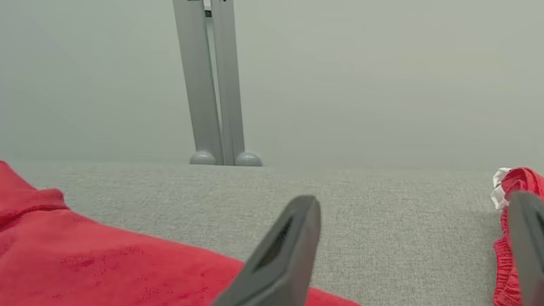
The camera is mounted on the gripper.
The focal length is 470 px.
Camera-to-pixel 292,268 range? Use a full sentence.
The distance from the camera to pixel 292,268 is 8.8 cm.

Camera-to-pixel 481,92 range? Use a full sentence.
The distance from the camera to pixel 481,92 is 66.7 cm.

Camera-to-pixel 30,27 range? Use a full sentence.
The distance from the camera to pixel 30,27 is 74.8 cm.

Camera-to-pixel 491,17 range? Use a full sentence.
The distance from the camera to pixel 491,17 is 62.1 cm.

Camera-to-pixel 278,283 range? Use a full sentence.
The distance from the camera to pixel 278,283 is 8.4 cm.

